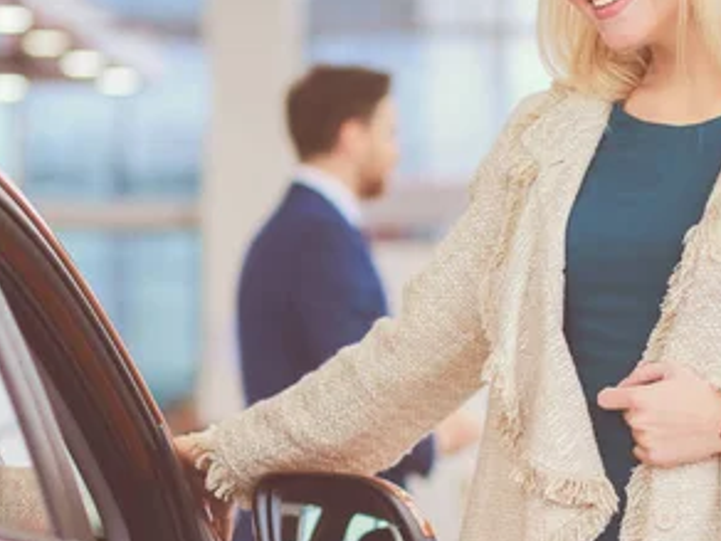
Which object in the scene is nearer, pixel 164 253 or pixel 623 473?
pixel 623 473

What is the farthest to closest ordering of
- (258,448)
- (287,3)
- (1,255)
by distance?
(287,3)
(258,448)
(1,255)

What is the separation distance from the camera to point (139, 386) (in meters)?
2.02

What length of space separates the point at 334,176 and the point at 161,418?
117 inches

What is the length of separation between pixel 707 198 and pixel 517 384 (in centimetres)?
24

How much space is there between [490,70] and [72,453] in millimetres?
11004

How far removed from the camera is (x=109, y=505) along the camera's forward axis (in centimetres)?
188

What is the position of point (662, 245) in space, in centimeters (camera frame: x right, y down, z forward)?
(27, -2, 203)

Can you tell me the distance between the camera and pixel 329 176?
4957mm

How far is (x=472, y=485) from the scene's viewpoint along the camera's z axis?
83.8 inches

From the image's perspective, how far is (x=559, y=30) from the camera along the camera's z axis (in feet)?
7.48

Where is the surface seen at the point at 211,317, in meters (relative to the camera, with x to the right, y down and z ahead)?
(-0.85, 0.27, 12.93)

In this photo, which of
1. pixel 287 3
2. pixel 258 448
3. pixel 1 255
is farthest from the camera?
pixel 287 3

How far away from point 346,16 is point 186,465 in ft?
35.2

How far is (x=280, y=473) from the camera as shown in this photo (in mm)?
2181

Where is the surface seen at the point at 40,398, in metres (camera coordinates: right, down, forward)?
(-0.24, 0.10, 1.73)

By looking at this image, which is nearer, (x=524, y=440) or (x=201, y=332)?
(x=524, y=440)

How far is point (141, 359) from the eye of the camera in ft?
48.4

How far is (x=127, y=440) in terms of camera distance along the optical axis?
6.58ft

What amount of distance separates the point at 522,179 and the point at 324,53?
10.7 m

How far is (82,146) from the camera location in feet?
47.8

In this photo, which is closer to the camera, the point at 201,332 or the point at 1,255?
the point at 1,255

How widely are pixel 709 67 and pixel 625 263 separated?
220mm
